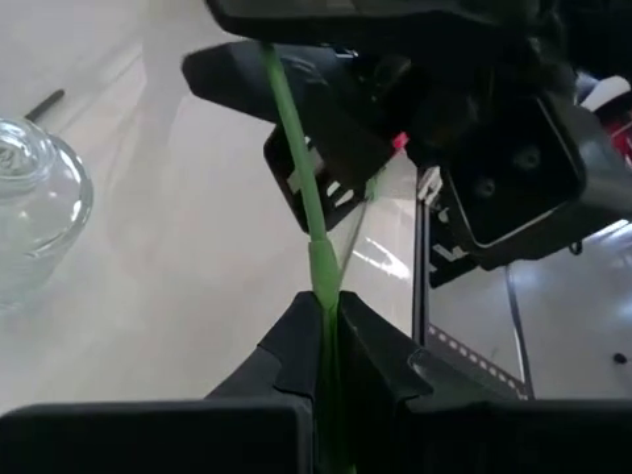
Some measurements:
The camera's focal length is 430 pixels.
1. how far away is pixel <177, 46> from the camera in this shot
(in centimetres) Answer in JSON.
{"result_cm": 40.4}
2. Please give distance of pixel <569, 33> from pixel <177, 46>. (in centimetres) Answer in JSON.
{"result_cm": 36.4}
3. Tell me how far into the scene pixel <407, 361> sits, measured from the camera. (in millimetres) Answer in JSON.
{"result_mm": 70}
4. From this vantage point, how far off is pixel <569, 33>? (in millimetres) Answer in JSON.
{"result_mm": 133}
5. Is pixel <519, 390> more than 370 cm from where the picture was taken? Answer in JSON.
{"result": false}
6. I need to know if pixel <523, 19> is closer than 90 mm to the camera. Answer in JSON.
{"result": false}
